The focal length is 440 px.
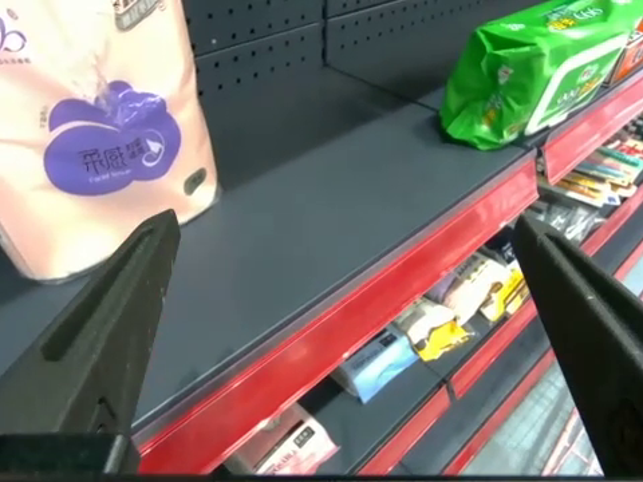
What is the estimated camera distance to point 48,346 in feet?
0.265

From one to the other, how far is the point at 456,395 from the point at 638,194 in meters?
0.719

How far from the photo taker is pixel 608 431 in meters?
0.087

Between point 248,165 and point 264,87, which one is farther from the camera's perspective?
point 264,87

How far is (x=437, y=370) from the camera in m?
0.728

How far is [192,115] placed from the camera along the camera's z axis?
30.5cm

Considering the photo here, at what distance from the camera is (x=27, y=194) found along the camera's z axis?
265 mm

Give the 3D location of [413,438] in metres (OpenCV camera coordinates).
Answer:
(0.142, 0.306, 0.679)

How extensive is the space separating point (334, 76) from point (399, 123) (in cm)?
14.9

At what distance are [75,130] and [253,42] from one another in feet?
1.042

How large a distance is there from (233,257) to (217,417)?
0.113 metres

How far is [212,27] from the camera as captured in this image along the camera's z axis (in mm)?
476

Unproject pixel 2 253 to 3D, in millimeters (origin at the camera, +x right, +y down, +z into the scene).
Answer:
(-252, 10, 342)

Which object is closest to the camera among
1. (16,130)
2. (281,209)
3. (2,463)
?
(2,463)

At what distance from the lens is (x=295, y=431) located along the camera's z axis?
610 millimetres

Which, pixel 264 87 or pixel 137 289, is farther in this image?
pixel 264 87

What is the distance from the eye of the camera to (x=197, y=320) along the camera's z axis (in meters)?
0.278

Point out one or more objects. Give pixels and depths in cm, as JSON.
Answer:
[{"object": "green wipes pack", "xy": [545, 74], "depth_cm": 36.5}, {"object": "pink toilet roll pack", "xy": [75, 134], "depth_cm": 25.7}, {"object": "grey shelf board", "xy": [330, 201], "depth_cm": 36.7}]
